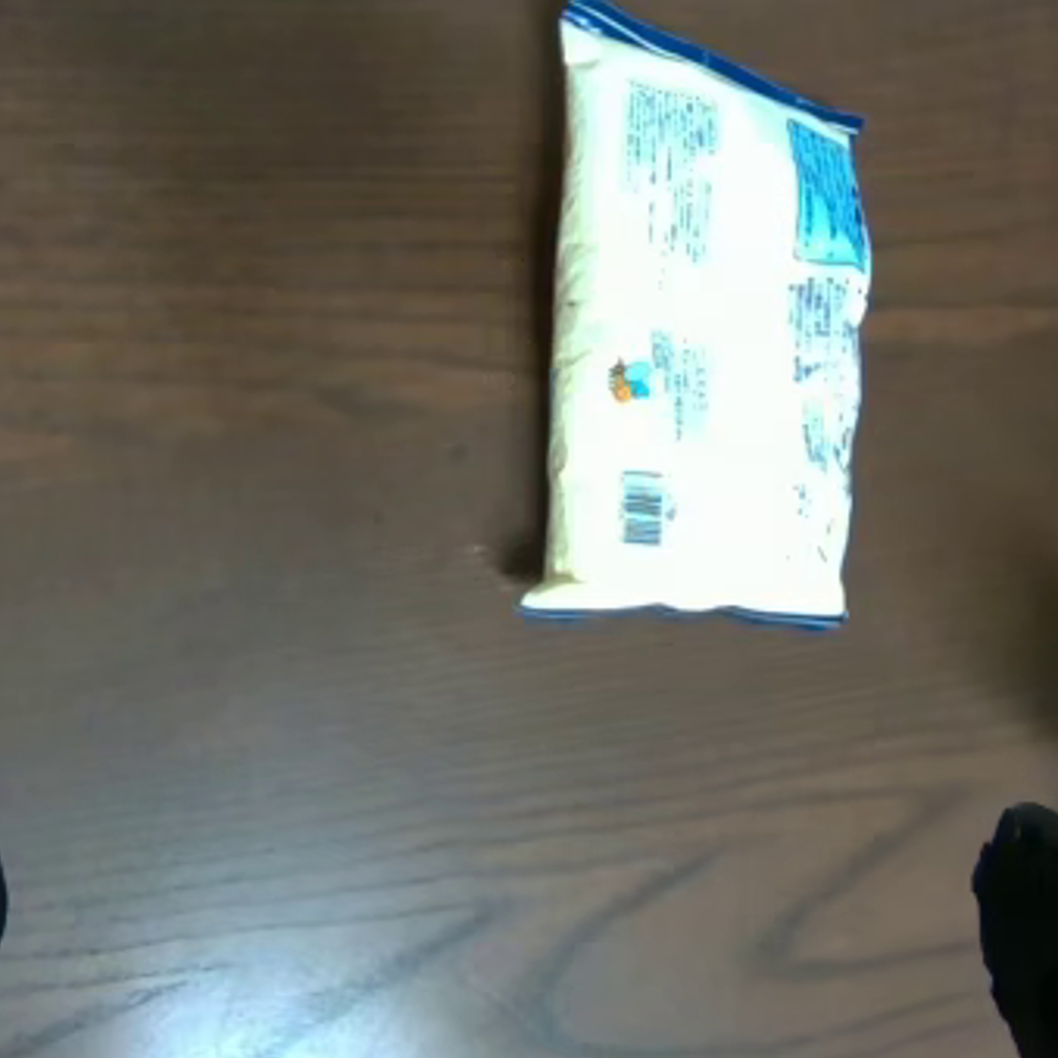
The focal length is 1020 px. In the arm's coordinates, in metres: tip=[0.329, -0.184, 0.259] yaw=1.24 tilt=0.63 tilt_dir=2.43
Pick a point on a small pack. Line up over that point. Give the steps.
Small pack: at (713, 238)
Going straight down, the gripper lands at: (274, 693)
Offset right in the image ≈ 0.140 m
Offset up in the image ≈ 0.158 m
Image right, in the arm's axes = (cos(yaw), sin(yaw)) = (cos(1.24), sin(1.24)) = (0.325, 0.946)
Image up, in the arm's axes = (-sin(yaw), cos(yaw)) = (-0.946, 0.325)
Move = offset right × image right + offset up × image up = 0.140 × (0.325, 0.946) + 0.158 × (-0.946, 0.325) = (-0.104, 0.184) m
New position = tip + move = (0.329, -0.184) + (-0.104, 0.184) = (0.225, 0.000) m
Length of the move = √((-0.104)² + 0.184²) = 0.211 m
Lined up before moving (within 0.02 m)? 0.211 ≥ 0.02, so no
